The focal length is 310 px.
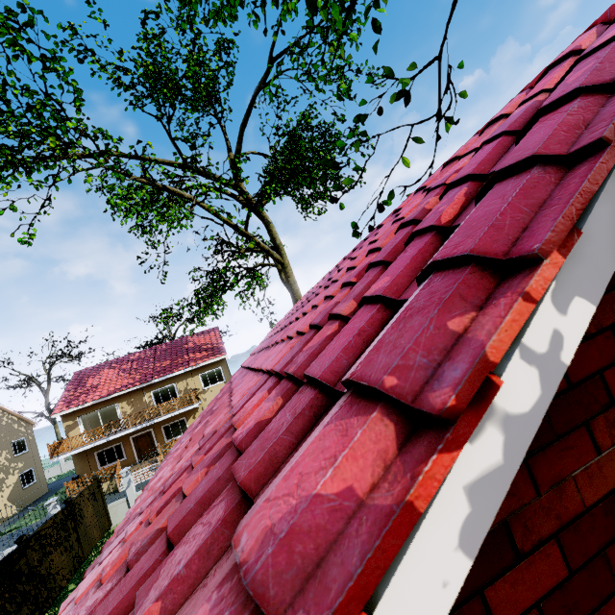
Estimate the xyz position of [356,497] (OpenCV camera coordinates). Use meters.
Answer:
(0.10, 0.40, 0.65)

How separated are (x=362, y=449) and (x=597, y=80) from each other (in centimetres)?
157

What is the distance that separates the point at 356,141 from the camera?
17.8ft

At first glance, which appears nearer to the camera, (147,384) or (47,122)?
(47,122)

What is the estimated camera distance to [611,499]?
3.45 feet

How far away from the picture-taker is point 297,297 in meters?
24.7

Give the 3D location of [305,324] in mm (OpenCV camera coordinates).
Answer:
(-24, 169, 3088)

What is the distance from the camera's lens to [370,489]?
0.65 m

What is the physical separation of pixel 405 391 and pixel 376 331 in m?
0.62

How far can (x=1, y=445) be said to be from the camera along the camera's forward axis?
27.0 m

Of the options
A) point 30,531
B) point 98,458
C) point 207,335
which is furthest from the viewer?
point 207,335

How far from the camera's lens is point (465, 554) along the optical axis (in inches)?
23.2

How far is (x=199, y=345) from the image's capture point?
29.6m

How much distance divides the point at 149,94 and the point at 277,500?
2607 cm

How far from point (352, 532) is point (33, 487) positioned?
42.0m

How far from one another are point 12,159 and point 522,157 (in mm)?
16275

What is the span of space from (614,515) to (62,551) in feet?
55.6

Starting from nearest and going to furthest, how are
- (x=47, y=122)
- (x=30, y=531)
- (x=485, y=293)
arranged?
1. (x=485, y=293)
2. (x=47, y=122)
3. (x=30, y=531)

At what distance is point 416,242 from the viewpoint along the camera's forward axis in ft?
5.31

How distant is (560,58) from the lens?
216 centimetres

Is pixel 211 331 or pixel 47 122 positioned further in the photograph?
pixel 211 331

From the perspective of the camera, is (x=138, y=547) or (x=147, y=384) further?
(x=147, y=384)

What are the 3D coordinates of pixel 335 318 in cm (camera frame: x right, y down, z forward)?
(19, 7, 202)
